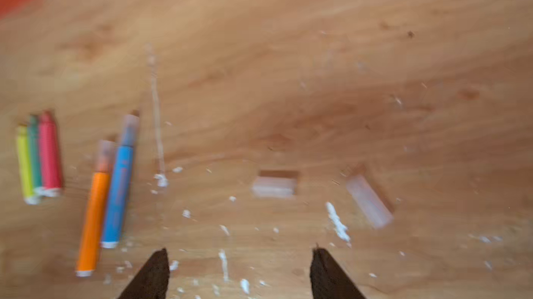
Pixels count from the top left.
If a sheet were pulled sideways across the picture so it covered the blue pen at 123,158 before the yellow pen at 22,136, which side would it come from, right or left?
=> Right
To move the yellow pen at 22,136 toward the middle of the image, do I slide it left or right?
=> Right
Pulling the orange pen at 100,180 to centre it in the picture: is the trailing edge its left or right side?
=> Left
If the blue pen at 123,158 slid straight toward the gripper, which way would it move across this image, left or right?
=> Right
